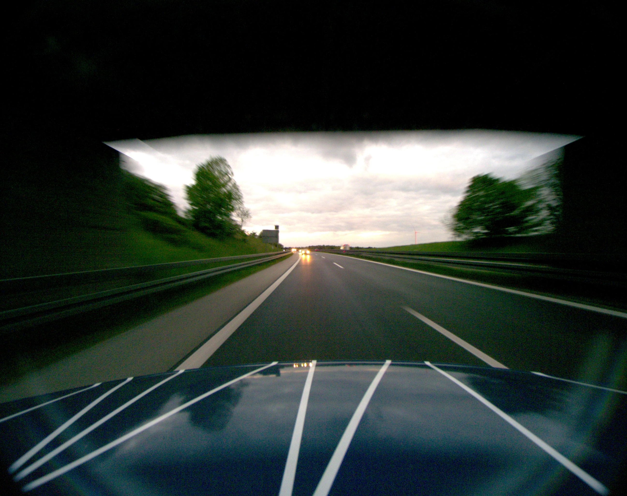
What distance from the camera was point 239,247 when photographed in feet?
89.9

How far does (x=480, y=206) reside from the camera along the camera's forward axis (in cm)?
3075

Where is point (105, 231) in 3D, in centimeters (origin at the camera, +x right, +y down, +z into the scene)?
(-704, -62, 741)

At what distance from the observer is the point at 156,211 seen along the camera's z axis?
1921 centimetres

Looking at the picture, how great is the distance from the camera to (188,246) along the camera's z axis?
17417 mm

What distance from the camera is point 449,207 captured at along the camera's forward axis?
137 feet

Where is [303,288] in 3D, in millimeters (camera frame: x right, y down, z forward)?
(-479, 1580, 9250)

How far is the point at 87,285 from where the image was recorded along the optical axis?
4.30 metres

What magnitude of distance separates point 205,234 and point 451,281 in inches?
942

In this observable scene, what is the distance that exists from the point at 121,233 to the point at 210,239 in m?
17.3

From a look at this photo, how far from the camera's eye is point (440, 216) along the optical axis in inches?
1704

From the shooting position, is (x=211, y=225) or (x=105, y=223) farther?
(x=211, y=225)

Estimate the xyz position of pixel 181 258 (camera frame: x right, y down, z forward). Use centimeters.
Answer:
(-869, 54, 1433)

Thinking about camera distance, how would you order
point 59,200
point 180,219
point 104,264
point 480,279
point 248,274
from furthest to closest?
point 180,219 → point 248,274 → point 480,279 → point 104,264 → point 59,200

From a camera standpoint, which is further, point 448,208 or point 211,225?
point 448,208

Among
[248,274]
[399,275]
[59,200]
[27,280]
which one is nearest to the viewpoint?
[27,280]

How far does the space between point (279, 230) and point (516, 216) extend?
3231cm

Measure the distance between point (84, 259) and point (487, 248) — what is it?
3966cm

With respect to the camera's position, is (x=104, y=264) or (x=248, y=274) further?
(x=248, y=274)

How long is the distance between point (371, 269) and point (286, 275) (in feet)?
19.0

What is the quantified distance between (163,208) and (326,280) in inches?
802

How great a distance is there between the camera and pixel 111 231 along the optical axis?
25.1ft

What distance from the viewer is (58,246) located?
6.05 metres
